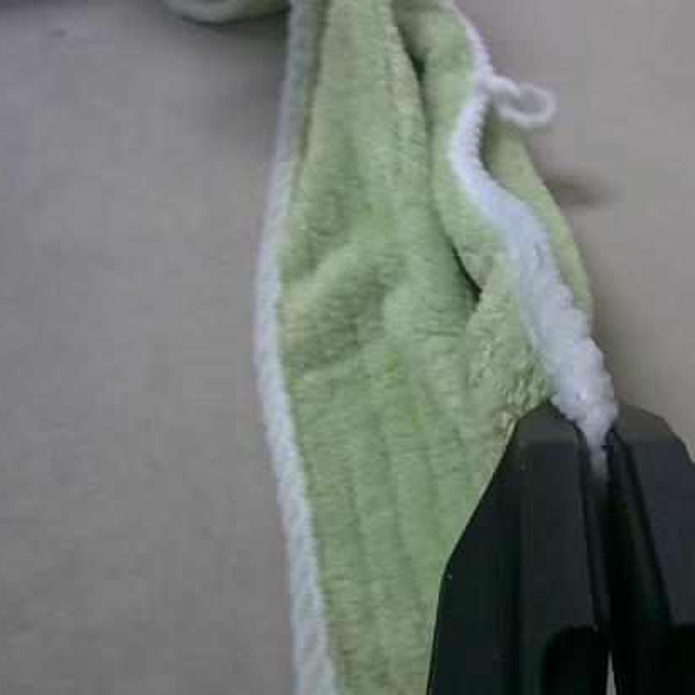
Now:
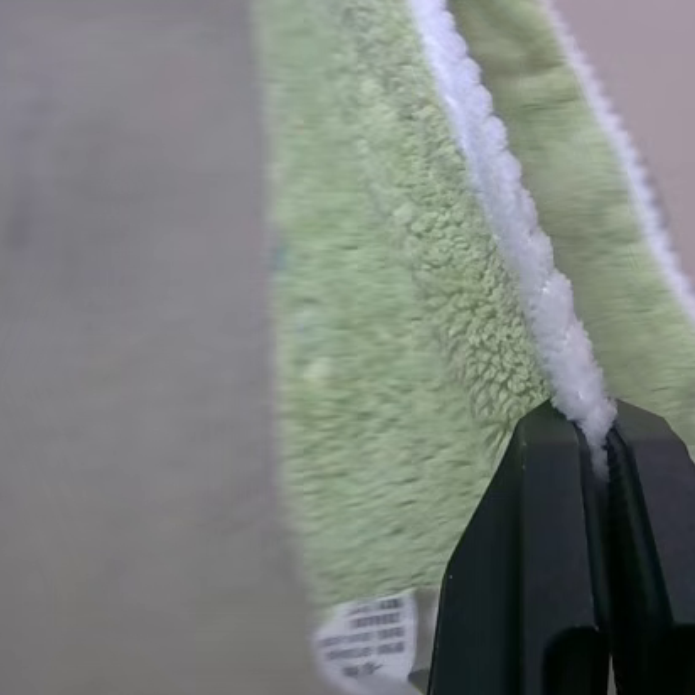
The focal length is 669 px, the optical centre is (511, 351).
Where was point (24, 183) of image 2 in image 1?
out of view
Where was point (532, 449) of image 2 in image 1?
on the gripper
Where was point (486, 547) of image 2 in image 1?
on the gripper
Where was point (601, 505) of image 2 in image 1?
on the gripper
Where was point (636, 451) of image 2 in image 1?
on the gripper
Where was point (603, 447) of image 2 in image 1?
on the gripper
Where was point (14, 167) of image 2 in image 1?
out of view
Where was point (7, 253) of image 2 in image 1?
out of view
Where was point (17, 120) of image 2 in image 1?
out of view
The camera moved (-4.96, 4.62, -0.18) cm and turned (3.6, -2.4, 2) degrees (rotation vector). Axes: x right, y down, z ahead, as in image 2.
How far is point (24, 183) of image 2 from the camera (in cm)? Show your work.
Match in image 1: out of view, so can't triangulate
Estimated depth ≈ 22.8 cm
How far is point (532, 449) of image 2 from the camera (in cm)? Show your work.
Match in image 1: it moves with the camera, so can't triangulate
Estimated depth ≈ 7.7 cm
